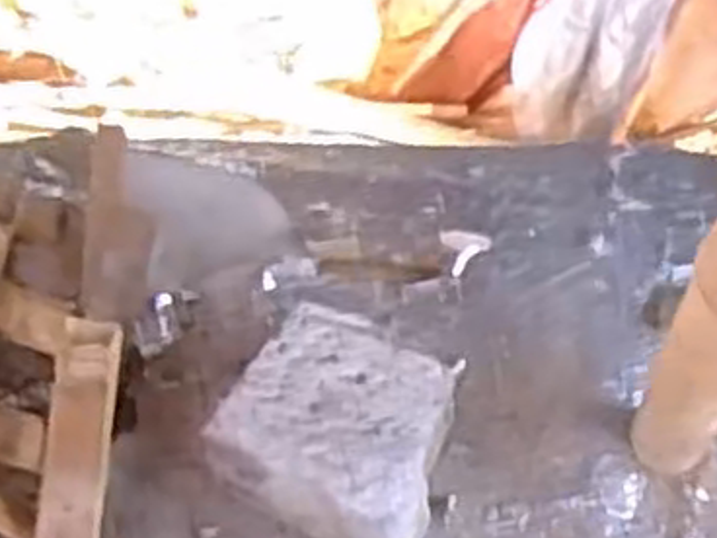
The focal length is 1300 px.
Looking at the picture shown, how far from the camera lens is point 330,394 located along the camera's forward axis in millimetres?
762

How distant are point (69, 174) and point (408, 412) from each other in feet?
1.210

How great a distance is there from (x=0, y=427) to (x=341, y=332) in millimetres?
211

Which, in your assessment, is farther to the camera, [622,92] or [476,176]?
[622,92]

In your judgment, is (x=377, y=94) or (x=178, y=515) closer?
(x=178, y=515)

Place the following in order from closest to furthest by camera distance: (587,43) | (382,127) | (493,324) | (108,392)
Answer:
(108,392), (493,324), (587,43), (382,127)

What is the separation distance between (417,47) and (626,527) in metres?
0.938

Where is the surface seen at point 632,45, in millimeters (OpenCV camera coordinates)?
(303, -247, 1429)

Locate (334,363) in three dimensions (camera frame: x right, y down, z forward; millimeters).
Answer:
(-14, 56, 773)

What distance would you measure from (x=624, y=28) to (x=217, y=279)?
70.0 cm

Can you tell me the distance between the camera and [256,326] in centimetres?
89.2

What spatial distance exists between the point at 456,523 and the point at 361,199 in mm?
264

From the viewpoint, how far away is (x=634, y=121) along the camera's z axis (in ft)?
5.035

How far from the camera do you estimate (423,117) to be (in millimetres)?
1586

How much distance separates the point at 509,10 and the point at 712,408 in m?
0.929

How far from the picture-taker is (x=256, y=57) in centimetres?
175.4

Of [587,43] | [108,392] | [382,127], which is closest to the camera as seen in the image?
[108,392]

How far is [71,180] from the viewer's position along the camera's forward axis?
986 mm

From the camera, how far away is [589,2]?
4.555 feet

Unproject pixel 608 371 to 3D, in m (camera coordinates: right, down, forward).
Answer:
(0.166, 0.068, 0.856)

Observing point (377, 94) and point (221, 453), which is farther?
point (377, 94)

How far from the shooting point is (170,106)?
1707 mm

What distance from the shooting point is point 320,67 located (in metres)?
1.709
